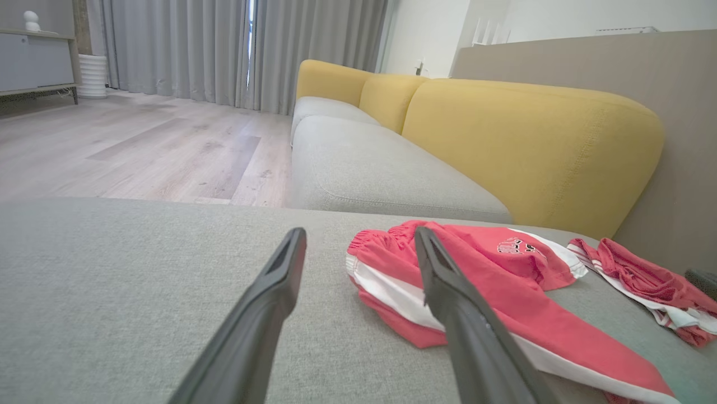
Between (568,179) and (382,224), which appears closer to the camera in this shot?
(382,224)

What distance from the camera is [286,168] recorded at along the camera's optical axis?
5.360 ft

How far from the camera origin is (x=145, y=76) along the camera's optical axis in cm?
285.9

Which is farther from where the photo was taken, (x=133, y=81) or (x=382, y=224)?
(x=133, y=81)

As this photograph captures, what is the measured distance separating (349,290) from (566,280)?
11.14 inches

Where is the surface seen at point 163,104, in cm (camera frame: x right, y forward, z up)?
(-186.3, 257.4, 105.0)

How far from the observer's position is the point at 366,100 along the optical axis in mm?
2390

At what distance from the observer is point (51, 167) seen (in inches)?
43.65

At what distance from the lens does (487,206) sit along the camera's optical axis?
28.13 inches

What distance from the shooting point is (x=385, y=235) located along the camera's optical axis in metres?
0.26

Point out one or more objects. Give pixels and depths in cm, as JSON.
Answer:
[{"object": "garment", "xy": [504, 291], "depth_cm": 24.0}]

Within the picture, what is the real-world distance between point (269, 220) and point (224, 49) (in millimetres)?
3422

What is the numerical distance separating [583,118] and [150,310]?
88.7 cm

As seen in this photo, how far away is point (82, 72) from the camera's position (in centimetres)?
213.7

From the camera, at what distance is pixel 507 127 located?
848 mm

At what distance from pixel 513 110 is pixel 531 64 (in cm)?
52.0

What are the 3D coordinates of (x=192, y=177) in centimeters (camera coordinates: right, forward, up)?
(-79.3, 130.1, 17.7)

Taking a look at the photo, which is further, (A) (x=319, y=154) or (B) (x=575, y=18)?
(B) (x=575, y=18)
